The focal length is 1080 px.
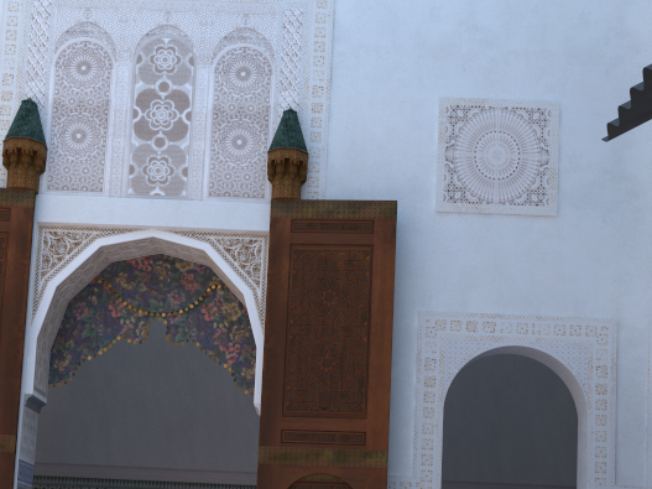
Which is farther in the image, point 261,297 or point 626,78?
point 626,78

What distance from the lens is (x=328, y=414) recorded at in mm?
4739

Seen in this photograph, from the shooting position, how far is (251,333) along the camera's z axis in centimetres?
524

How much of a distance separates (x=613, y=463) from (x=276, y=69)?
2.39 m

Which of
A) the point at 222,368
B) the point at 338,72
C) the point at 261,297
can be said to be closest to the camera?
the point at 261,297

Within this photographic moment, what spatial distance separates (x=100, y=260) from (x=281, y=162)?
980mm

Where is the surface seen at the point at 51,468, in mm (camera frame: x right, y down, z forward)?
(-1819, 1462, 6992)

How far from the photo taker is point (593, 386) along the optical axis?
16.0 feet

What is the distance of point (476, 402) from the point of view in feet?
23.5

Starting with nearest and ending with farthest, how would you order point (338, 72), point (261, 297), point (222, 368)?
point (261, 297), point (338, 72), point (222, 368)

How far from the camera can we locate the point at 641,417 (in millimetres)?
4855

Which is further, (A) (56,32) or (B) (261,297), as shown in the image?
(A) (56,32)

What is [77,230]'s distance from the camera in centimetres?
509

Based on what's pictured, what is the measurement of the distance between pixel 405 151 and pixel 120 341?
2885 mm

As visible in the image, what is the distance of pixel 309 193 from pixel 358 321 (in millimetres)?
671

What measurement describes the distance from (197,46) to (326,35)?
1.99ft

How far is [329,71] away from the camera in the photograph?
17.4ft

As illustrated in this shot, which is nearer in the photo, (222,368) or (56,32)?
(56,32)

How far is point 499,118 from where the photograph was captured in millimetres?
5257

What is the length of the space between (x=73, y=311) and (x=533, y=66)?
97.1 inches

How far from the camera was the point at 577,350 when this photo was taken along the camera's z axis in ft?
16.2

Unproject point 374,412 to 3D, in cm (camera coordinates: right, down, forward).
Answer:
(21, 73, 472)

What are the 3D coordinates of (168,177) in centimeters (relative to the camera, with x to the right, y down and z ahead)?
(-73, -30, 515)
